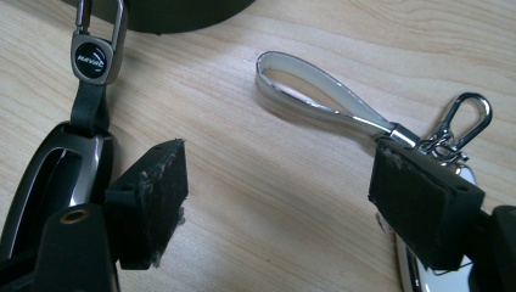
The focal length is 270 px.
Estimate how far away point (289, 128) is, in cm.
14.3
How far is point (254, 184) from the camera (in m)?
0.14
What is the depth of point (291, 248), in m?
0.13
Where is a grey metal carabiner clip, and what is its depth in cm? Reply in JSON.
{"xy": [95, 51], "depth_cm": 11.9}
